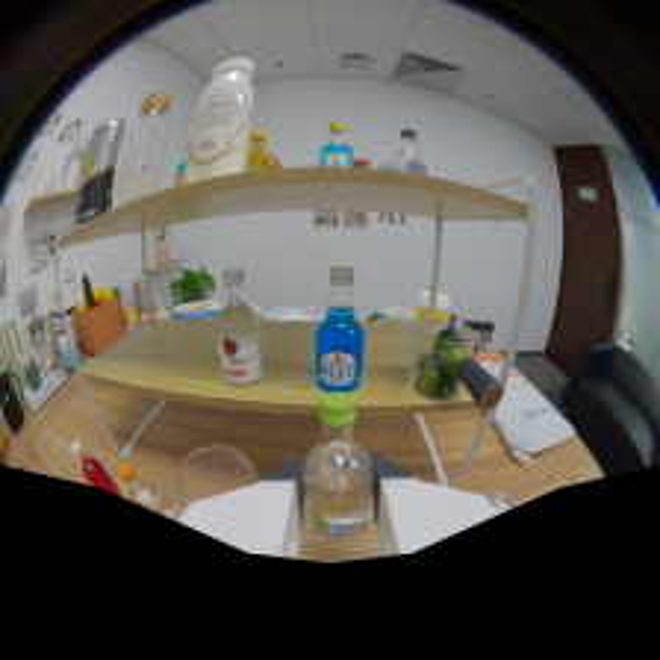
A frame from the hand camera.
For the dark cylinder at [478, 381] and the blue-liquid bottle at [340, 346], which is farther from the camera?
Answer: The blue-liquid bottle is the more distant one.
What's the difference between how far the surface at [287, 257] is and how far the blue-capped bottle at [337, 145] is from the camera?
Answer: The gap is 169.5 cm.
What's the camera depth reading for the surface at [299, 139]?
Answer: I'd say 157.9 cm.
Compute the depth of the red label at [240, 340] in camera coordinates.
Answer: Maybe 19.6 cm.
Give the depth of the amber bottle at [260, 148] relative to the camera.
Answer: Its depth is about 23.8 cm.
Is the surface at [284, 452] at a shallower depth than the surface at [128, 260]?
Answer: yep
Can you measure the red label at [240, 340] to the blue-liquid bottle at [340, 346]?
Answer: Close to 7.9 cm.
